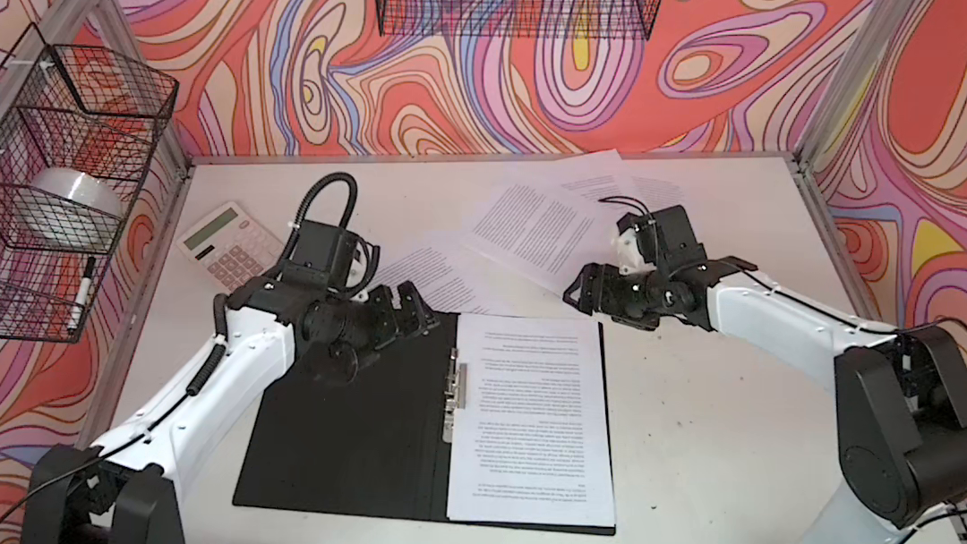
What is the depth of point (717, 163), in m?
1.264
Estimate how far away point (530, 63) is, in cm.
113.2
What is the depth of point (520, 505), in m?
0.843
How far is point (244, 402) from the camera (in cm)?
53.7
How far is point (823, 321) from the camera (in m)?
0.562
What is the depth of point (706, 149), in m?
1.286
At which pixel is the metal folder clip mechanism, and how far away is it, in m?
(457, 392), 0.921 m
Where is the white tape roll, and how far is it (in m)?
(94, 191), 0.751 m
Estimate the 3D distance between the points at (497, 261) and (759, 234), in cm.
45.9
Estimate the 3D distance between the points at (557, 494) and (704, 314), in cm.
32.9
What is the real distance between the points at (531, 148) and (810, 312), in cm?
75.4
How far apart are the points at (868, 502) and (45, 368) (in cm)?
94.8
